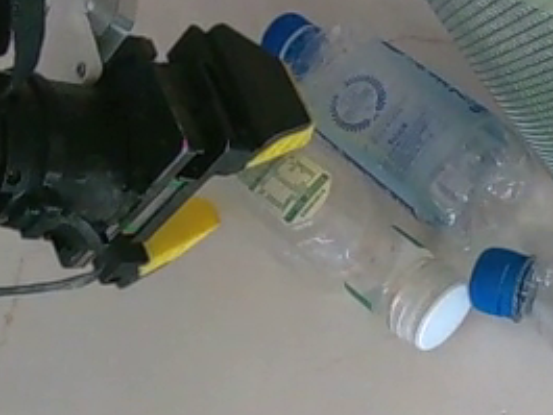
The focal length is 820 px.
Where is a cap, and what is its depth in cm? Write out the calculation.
Position in the image: (501, 272)
Edge pixels: (491, 314), (506, 252)
Span in the image = sqrt((506 - 491)**2 + (314 - 252)**2) = 64 px
Actual span ~ 2.8 cm
Depth = focal length * actual span / span in the image = 820 * 2.8 / 64 = 35.9 cm
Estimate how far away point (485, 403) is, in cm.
39.0
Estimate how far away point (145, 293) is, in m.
0.482
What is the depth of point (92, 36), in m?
0.346
